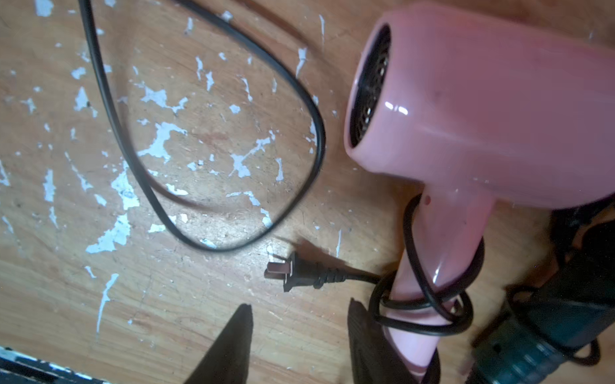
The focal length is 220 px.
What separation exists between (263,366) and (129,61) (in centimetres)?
22.9

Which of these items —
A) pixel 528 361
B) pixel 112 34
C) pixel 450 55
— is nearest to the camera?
pixel 450 55

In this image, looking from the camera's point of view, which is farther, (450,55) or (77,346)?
(77,346)

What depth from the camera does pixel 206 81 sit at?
0.139 m

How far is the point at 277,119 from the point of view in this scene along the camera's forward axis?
5.81 inches

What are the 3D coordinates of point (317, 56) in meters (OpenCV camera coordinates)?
(0.006, -0.082, 0.142)

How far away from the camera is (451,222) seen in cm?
12.1

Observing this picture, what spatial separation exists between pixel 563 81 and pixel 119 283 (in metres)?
0.266

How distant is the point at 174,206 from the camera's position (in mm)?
152

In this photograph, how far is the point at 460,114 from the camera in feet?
0.286

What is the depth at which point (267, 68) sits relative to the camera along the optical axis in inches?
5.54

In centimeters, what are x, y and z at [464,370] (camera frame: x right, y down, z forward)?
(13.8, 14.7, 20.2)

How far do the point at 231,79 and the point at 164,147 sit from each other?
61 millimetres

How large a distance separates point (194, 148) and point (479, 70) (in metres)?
0.154

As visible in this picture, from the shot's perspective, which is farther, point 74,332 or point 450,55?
point 74,332

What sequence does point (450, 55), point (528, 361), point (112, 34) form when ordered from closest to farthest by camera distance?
point (450, 55) < point (112, 34) < point (528, 361)

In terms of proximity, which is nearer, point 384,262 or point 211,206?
point 211,206

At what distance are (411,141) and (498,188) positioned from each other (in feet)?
0.171

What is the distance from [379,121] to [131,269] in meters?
0.188

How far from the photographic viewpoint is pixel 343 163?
0.157 m

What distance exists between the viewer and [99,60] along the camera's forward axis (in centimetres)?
13.0

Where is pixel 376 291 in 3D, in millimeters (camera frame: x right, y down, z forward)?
(48, 65, 159)

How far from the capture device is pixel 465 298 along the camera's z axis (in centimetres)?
13.8
